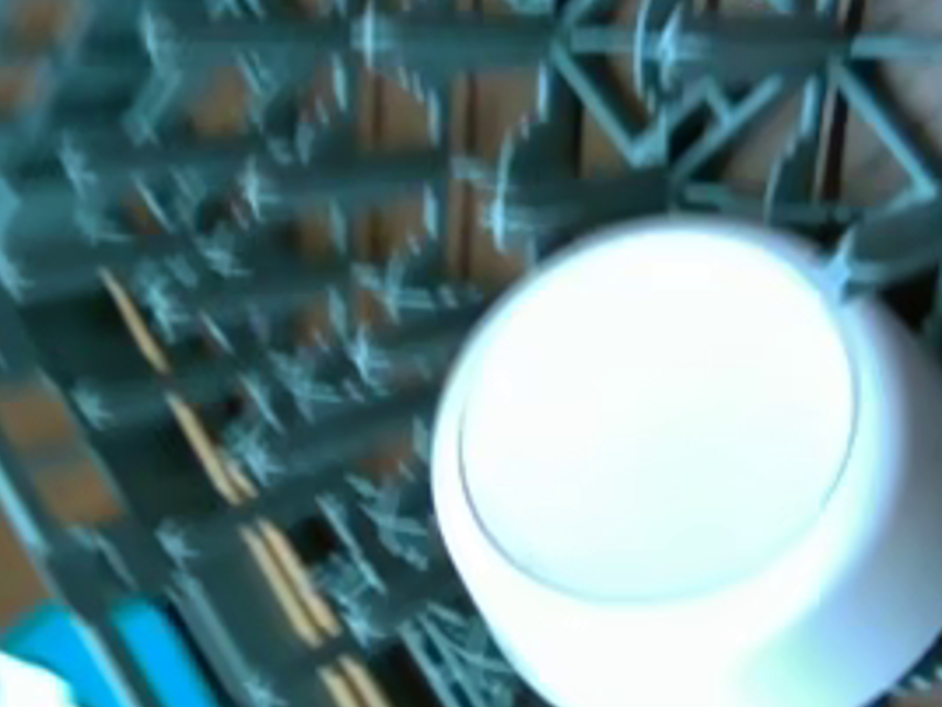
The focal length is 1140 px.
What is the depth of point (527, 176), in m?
0.330
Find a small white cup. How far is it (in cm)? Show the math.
Location: (709, 474)
Edges: (542, 271), (866, 702)
Apparent span = sqrt((866 - 542)^2 + (702 - 271)^2) = 539 px
Physical span ≈ 11.5 cm
Distance from the camera = focal length * physical span / apparent span = 1140 * 11.5 / 539 = 24.3 cm
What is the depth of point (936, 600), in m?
0.241
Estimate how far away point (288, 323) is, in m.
0.407
